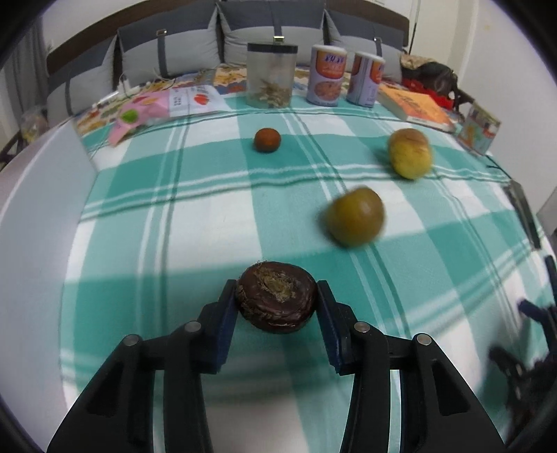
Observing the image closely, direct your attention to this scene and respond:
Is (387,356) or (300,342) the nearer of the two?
(387,356)

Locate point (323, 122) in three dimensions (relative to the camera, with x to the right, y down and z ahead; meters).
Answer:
(0.075, -0.169, 0.302)

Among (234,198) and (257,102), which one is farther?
(257,102)

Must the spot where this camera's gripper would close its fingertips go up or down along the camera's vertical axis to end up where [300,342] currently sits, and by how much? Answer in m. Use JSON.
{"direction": "down", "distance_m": 0.038}

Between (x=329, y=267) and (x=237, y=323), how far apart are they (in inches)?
3.16

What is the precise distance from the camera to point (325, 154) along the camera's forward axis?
24.6 centimetres

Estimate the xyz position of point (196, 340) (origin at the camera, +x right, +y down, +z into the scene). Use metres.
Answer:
(-0.029, 0.040, 0.067)

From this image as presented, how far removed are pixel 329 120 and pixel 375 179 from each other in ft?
0.488

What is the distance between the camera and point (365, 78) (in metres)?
0.320

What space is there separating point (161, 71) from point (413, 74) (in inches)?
56.68

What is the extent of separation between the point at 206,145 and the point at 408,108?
427 mm

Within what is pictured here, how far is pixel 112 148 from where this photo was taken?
26.3 centimetres

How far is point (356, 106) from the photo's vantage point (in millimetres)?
366

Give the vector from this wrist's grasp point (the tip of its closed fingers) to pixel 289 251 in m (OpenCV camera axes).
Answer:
(0.011, -0.019, 0.037)

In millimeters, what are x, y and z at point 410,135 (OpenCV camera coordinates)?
(156, -110, 195)

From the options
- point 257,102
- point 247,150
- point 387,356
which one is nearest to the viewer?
point 387,356

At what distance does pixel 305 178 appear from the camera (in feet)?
0.715

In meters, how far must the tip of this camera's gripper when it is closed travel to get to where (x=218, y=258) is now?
0.056

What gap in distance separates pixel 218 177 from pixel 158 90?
0.820 meters

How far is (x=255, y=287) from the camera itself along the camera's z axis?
103 mm

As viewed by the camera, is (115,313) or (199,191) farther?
(199,191)

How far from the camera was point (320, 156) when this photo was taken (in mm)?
243

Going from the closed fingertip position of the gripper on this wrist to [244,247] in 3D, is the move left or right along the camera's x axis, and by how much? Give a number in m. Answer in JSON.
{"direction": "left", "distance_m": 0.024}

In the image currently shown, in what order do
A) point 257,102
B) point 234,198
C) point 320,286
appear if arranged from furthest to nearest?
point 257,102, point 234,198, point 320,286

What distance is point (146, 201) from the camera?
0.195m

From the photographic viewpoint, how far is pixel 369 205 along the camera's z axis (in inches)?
5.69

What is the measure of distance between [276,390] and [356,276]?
0.333 ft
